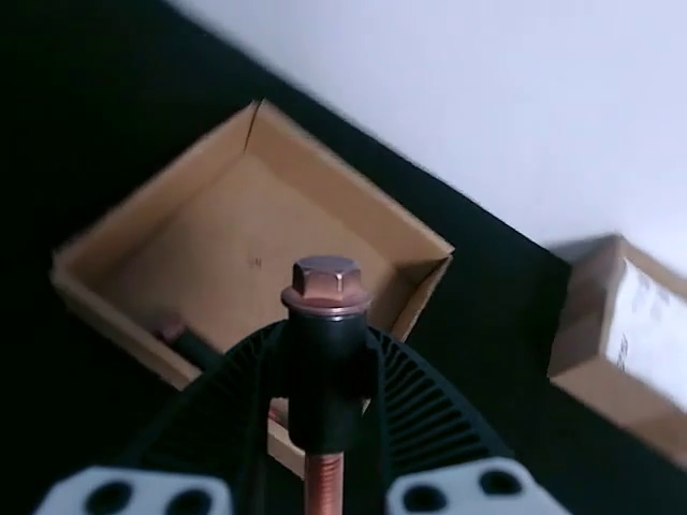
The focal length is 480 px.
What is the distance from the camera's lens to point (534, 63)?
1.008 ft

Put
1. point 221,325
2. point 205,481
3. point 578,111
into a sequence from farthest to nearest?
point 578,111 > point 221,325 > point 205,481

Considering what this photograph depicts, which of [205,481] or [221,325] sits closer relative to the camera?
[205,481]

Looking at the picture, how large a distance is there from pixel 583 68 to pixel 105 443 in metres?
0.339

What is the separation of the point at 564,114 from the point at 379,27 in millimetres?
136

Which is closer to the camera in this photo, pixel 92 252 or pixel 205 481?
pixel 205 481

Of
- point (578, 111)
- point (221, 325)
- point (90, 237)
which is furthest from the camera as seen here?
point (578, 111)

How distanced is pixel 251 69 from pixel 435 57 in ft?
0.478

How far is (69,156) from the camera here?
0.293 meters

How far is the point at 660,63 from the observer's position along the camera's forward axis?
28.7cm

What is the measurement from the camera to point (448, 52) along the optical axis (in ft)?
1.054

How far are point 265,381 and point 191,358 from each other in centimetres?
16.3

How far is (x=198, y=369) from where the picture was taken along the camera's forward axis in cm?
25.8

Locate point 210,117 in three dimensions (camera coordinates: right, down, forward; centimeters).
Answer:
(-10.3, -10.0, 34.4)

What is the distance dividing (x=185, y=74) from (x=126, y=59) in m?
0.039

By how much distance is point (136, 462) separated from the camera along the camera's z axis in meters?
0.078

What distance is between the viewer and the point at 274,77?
0.385 metres

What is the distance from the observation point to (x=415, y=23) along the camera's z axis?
1.035 ft

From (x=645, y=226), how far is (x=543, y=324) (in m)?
0.104

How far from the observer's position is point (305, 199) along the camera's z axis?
33.4cm

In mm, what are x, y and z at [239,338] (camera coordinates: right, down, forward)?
(-66, 46, 275)

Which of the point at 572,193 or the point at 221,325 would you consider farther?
the point at 572,193

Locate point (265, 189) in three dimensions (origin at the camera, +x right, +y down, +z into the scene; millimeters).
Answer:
(-61, -46, 327)
